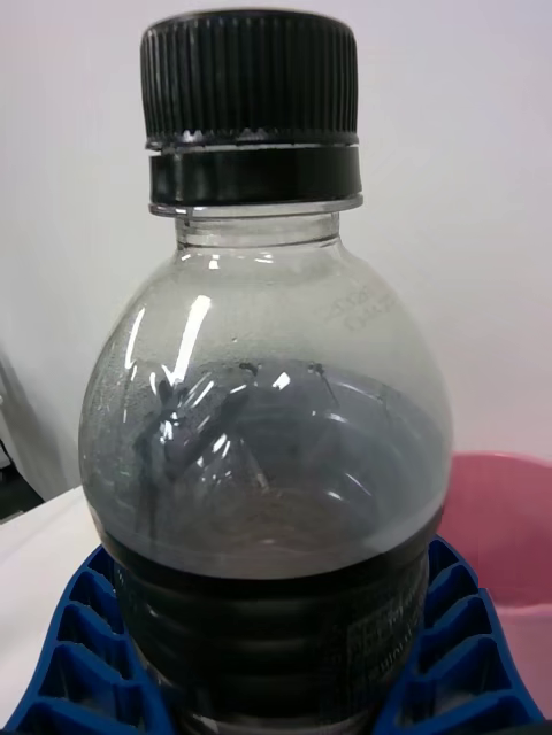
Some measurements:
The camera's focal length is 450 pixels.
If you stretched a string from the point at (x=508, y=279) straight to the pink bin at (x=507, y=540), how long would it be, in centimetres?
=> approx. 20.9 centimeters
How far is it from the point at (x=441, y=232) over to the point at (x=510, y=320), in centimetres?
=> approx. 8.6 centimeters
